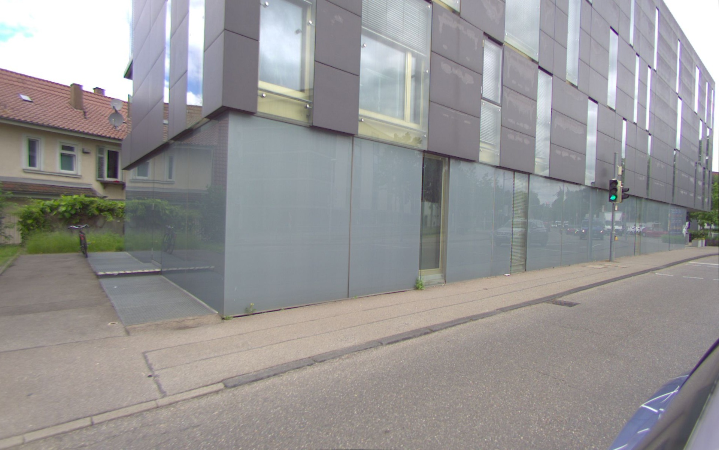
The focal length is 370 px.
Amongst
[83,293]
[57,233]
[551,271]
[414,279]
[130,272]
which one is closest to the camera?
[83,293]

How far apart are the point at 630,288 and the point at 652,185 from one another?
543 inches

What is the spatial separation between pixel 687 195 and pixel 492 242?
73.4 ft

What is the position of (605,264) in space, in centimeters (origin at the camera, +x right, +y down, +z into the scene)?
(885, 148, 1313)

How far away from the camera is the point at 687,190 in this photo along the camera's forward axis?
23.9m

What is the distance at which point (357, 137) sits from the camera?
7141mm

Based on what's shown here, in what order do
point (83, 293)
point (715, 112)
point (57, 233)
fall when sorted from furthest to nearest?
point (715, 112) > point (57, 233) > point (83, 293)

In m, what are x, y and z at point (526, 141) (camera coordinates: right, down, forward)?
(5.05, -2.24, 10.94)

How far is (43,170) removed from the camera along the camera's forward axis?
18.2 meters

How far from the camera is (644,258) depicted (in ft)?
51.8

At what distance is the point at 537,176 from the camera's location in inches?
461

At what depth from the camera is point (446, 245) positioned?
9.07 meters

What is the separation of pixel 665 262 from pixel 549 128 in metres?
7.52

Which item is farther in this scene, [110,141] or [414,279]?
[110,141]

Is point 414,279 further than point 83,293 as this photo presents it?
Yes

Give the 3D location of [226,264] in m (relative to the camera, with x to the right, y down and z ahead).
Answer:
(-1.93, 0.64, 5.58)

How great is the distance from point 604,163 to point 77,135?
980 inches

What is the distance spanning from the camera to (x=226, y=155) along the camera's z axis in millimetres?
5624

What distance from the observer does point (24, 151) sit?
17.6 meters

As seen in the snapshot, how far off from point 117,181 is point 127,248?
8.50m

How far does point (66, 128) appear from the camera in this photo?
60.8ft

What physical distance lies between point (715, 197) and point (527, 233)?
101ft
